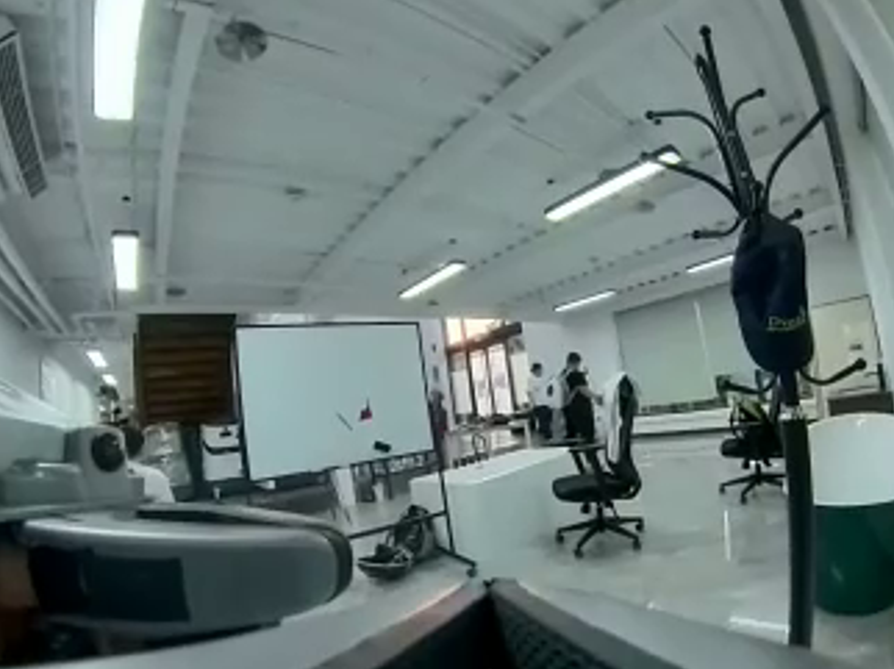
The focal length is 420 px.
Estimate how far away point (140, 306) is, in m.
4.022
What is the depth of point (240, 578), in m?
0.110
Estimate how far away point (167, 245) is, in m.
2.944
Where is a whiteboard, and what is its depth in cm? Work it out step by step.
Location: (331, 395)
Opposite edges: (242, 405), (424, 382)
Apparent size = √((424 - 242)² + (405 - 382)²) = 183 px
True size ≈ 117.7 cm
Depth = focal length · true size / apparent size = 420 · 117.7 / 183 = 270.1 cm
